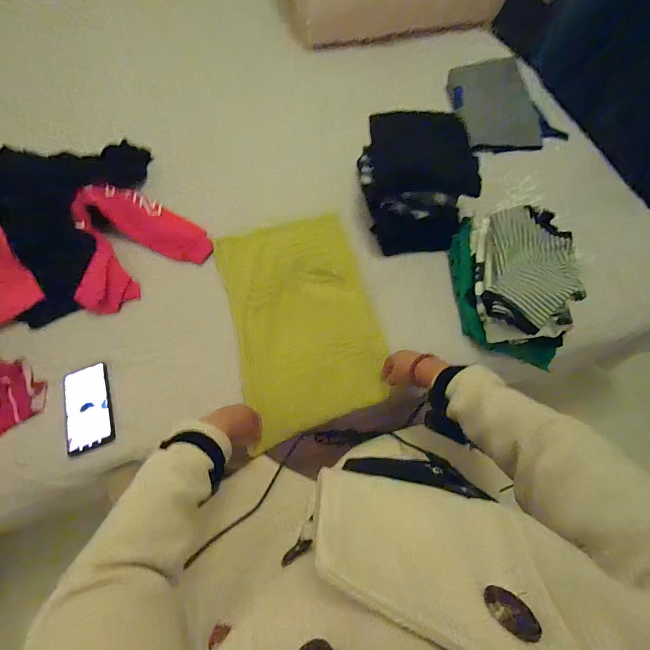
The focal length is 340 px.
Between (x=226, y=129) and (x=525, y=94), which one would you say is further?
(x=226, y=129)

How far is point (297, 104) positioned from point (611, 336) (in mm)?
1452

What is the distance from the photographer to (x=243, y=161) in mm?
1492

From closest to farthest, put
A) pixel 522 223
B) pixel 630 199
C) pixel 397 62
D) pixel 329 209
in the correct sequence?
pixel 522 223 → pixel 630 199 → pixel 397 62 → pixel 329 209

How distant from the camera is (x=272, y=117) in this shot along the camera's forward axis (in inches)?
58.51

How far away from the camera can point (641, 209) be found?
89.2 centimetres

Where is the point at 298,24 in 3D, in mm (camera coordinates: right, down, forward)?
(-98, -1129, 1290)

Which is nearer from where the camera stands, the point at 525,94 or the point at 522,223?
the point at 522,223

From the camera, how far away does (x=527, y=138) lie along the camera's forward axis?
1038mm

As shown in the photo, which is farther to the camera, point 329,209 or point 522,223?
point 329,209

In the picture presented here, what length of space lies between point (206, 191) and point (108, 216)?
78.2 cm

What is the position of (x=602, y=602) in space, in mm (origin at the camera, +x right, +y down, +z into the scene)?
(130, 130, 161)

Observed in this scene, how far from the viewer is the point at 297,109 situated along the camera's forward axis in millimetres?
1477

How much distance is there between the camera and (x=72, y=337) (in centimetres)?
68.6

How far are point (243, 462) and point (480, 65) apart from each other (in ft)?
4.16

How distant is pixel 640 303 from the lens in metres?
0.91

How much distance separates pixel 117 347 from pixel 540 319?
0.83 m

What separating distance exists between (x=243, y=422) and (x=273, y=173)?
132.9cm

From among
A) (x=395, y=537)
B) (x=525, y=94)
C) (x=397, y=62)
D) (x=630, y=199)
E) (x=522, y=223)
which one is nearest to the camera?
(x=395, y=537)

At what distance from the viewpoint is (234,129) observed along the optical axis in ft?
4.73

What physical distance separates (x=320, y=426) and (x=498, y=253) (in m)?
0.49

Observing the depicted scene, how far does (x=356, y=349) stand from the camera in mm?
688

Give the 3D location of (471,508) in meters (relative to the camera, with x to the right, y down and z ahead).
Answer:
(0.105, 0.132, 0.247)
